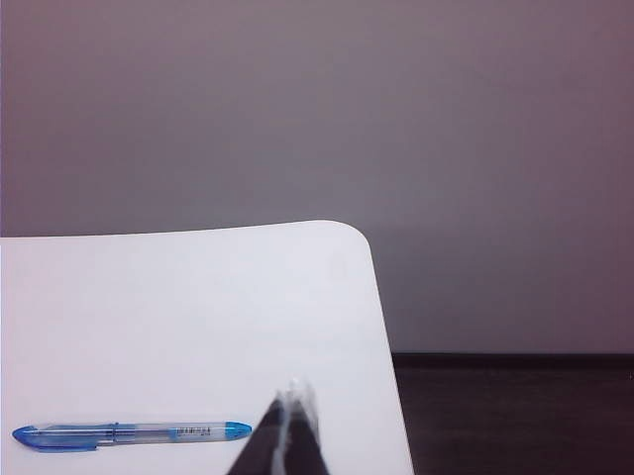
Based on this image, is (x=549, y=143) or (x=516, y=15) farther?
(x=549, y=143)

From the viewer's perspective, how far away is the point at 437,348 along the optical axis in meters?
1.098

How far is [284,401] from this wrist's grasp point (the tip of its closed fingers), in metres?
0.238

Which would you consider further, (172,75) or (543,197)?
(543,197)

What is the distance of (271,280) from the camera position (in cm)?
42.1

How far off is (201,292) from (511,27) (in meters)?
0.609

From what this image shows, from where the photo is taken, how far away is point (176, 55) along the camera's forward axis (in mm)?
706

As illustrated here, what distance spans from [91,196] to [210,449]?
696 mm

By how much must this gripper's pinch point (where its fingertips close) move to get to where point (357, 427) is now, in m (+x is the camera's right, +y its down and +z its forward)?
(0.032, 0.092, 0.209)

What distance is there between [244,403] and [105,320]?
147 mm

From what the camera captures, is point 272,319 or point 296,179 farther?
point 296,179

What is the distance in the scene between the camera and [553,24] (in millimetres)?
682

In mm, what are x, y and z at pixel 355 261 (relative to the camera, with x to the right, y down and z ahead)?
(32, 25, 445)

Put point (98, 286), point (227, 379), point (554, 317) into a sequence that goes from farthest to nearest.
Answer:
point (554, 317) > point (98, 286) > point (227, 379)

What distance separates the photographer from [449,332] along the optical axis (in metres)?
1.066

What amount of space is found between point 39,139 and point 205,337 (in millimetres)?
623

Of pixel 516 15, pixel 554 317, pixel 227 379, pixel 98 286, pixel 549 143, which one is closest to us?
pixel 227 379

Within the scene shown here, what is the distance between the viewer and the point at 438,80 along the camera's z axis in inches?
28.82

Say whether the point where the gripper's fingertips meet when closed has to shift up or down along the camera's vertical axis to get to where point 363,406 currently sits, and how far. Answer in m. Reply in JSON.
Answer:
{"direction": "down", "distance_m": 0.082}

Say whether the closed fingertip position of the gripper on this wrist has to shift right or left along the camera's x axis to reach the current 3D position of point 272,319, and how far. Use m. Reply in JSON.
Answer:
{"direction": "left", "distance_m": 0.033}

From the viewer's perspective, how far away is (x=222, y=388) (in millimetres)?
327

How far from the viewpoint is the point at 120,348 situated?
0.354 metres

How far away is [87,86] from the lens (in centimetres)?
73.0

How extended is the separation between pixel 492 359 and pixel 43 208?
1078mm

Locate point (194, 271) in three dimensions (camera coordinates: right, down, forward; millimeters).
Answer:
(-121, 34, 427)

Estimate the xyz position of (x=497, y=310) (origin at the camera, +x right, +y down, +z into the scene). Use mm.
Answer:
(398, 169, 1027)

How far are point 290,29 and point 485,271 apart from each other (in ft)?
2.034
